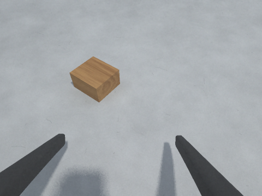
Robot self-check: advance 7.8 centimeters in gripper direction; still short of the block at (x=95, y=78)? (Y/N) N.
Find the left/right offset of the block at (x=95, y=78) relative to the tips of the gripper. 2.9 centimeters left.
Up or down, and how much, to bring the fingers in line with the block at (x=95, y=78) in the wrist camera picture? 4.6 centimeters up.
